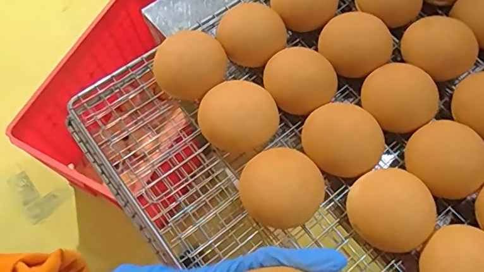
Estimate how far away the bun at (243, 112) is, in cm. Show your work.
Edges: (197, 117), (279, 117)
Physical size ≈ 10.8 cm
Apparent size = 279 - 197 = 82 px
Focal length ≈ 420 px
Depth = focal length * physical size / apparent size = 420 * 10.8 / 82 = 55.3 cm
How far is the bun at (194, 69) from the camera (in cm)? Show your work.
Edges: (152, 65), (227, 65)
Physical size ≈ 10.5 cm
Apparent size = 227 - 152 = 75 px
Depth = focal length * physical size / apparent size = 420 * 10.5 / 75 = 58.8 cm
